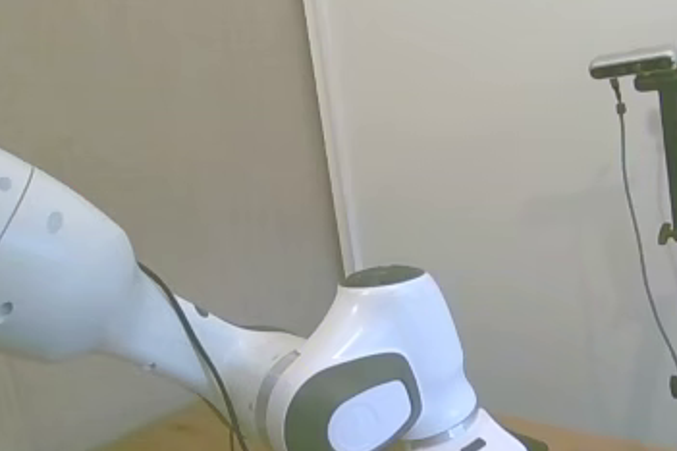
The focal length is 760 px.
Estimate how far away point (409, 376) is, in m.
0.56
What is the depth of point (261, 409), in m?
0.56
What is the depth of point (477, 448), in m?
0.59
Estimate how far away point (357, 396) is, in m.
0.53
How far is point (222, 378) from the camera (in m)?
0.61
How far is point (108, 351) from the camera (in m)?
0.54
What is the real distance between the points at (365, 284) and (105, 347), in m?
0.19
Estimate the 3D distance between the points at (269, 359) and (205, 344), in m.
0.06
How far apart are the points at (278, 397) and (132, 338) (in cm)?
11.7
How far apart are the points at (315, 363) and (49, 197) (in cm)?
20.9
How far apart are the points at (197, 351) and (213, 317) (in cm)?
3.1
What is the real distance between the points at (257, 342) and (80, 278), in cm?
21.1
